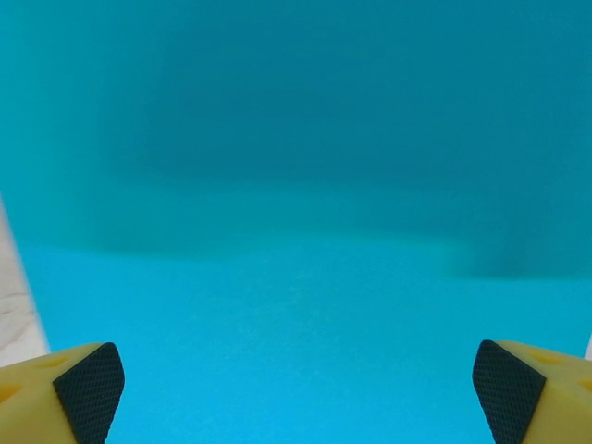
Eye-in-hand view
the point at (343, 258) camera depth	4.5 inches
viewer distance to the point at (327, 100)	3.8 inches
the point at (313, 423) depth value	5.5 inches
